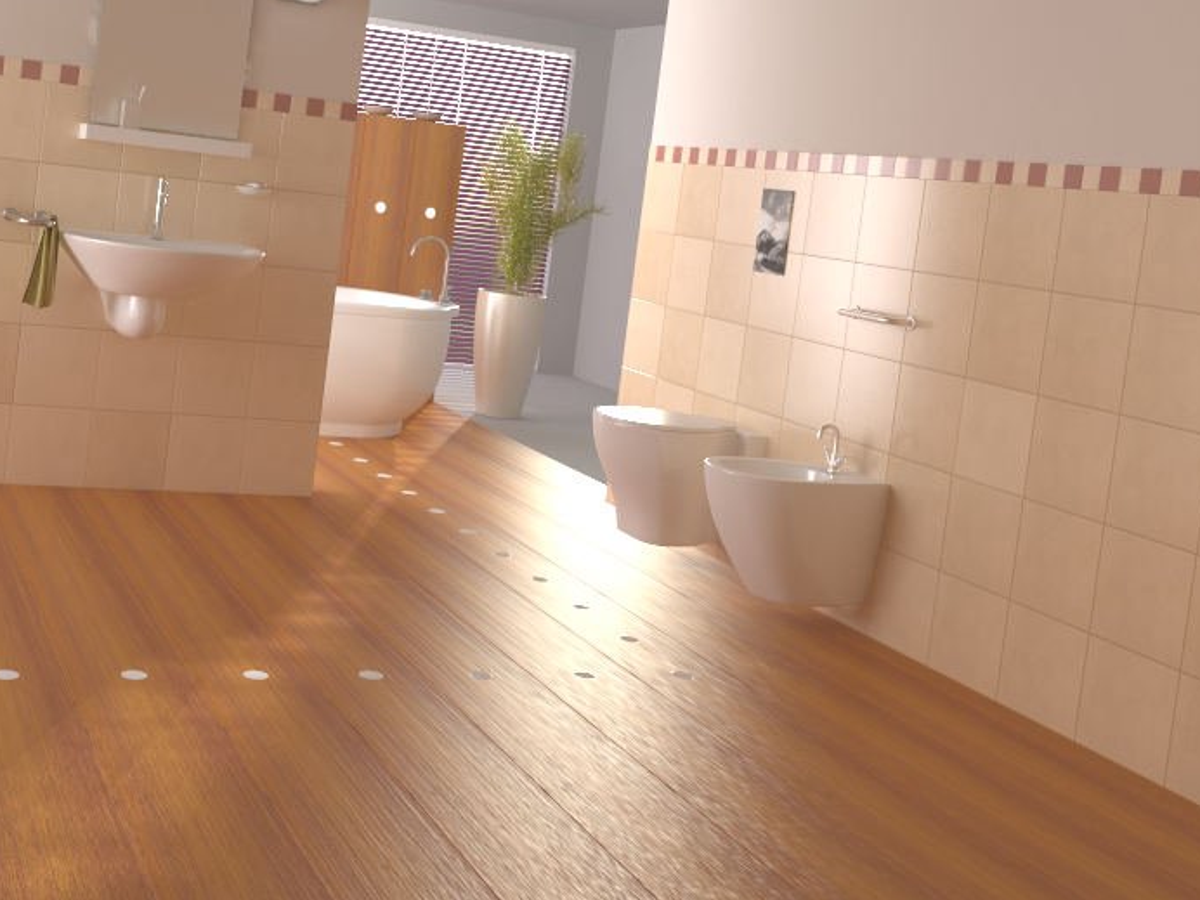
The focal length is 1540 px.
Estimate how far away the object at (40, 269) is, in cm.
489.2
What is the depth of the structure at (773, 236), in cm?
509.2
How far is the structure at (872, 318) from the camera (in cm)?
452.1
